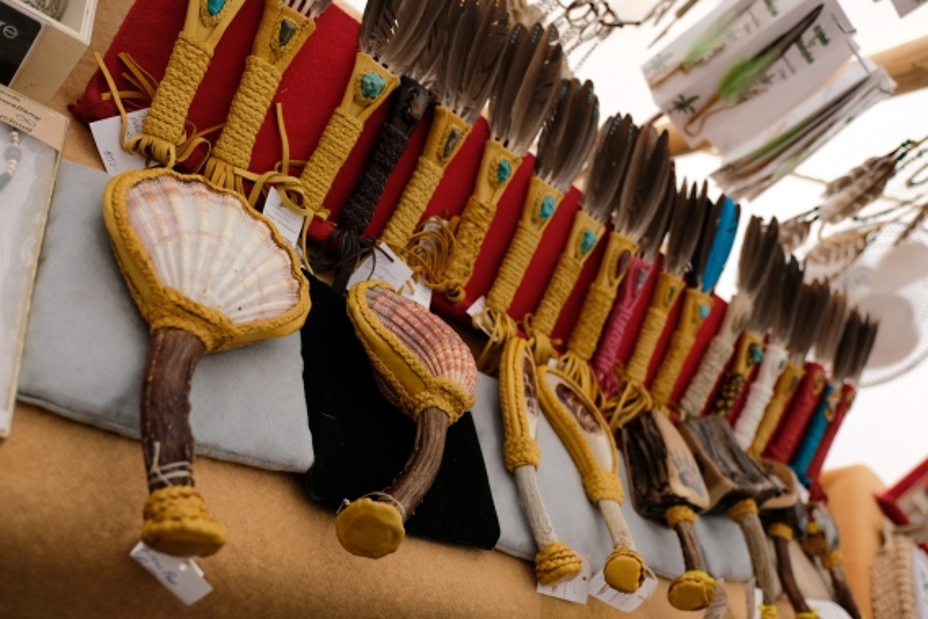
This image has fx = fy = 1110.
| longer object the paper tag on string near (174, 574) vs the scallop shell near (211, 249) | the scallop shell |
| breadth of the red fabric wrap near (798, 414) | 0.03 m |
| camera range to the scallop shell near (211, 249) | 0.66 m |
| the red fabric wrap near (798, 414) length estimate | 0.12 m |
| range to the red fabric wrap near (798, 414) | 1.32 m |
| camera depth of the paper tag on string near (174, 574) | 0.58 m |
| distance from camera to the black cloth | 0.72 m |
